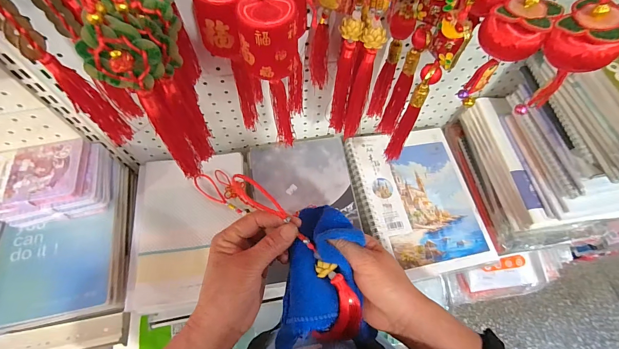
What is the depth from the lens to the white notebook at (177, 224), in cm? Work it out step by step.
Edge pixels: (174, 161), (159, 312)
True size across the view ≈ 26.2 cm
Size in pixels = √((174 - 159)² + (312 - 161)²) = 152 px
Focal length ≈ 310 px
Distance from the camera = focal length × true size / size in pixels = 310 × 26.2 / 152 = 53.4 cm
